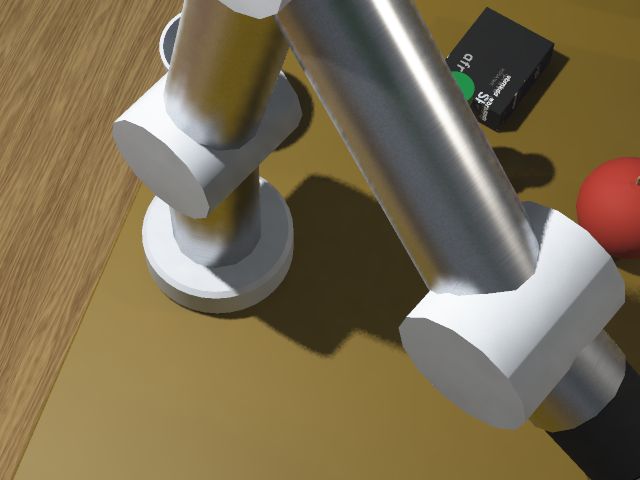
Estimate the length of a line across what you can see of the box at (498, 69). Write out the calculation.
True span ≈ 7.3 cm
Edges: (460, 40), (527, 91)
Apparent span = √((527 - 460)² + (91 - 40)²) = 84 px
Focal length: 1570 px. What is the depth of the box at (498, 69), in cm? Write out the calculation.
Depth = focal length · true span / apparent span = 1570 · 7.3 / 84 = 136.4 cm
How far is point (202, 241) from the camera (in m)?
1.223
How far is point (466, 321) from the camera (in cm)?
89.2
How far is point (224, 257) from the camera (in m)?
1.246
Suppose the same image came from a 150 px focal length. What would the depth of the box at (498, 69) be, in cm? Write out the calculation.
Depth = focal length · true span / apparent span = 150 · 7.3 / 84 = 13.0 cm
